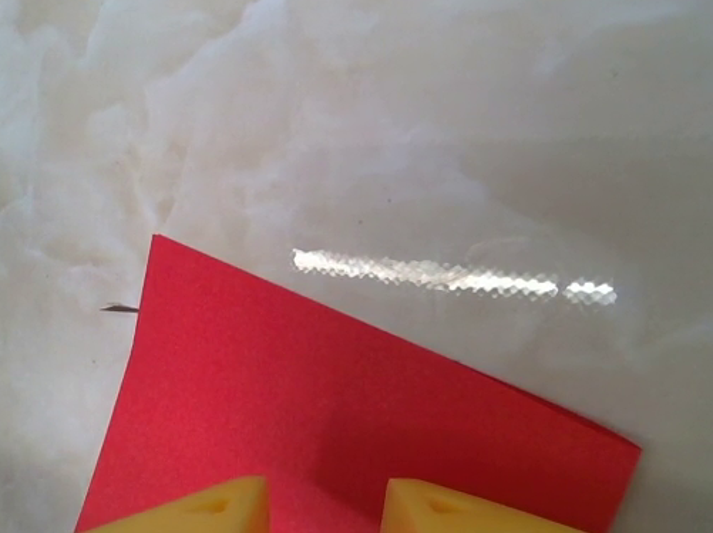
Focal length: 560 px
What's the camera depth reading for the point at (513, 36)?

8.2 cm

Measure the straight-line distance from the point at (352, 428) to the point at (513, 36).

6.6 cm

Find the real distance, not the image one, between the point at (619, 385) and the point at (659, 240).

2.0 cm

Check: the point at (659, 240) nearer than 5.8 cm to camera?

nope

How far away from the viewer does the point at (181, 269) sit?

11.2 cm

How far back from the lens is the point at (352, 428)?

9.5 cm

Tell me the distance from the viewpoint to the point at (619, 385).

7.7 cm

